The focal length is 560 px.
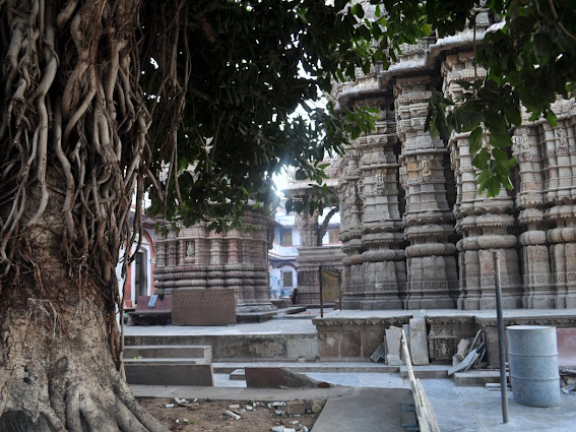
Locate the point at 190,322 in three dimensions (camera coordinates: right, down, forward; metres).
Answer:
(-2.09, 2.29, 11.87)

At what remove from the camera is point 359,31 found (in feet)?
13.6

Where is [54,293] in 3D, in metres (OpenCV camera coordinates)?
(-1.16, 0.38, 2.74)

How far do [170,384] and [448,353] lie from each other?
433cm

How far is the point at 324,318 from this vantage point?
321 inches

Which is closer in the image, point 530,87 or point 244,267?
point 530,87

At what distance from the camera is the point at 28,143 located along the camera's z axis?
269cm

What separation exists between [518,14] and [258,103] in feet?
8.45

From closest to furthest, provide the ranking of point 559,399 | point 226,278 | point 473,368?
1. point 559,399
2. point 473,368
3. point 226,278

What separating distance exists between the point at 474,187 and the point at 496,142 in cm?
657

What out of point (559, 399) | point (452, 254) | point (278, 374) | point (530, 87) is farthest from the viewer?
point (452, 254)

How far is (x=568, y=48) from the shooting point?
6.83 feet

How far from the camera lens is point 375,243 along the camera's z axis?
11128 mm

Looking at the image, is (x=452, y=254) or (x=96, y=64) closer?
(x=96, y=64)

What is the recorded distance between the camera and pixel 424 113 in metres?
10.6

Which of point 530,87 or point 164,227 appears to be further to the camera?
point 164,227

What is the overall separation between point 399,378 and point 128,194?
494 cm

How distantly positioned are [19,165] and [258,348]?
6.20 meters

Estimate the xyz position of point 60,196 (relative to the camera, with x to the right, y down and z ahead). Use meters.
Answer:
(-1.18, -0.10, 2.86)

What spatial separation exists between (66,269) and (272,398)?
5.50 feet

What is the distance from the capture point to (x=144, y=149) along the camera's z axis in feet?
11.3

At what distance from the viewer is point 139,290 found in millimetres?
24506

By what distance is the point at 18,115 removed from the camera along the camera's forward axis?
8.64 ft
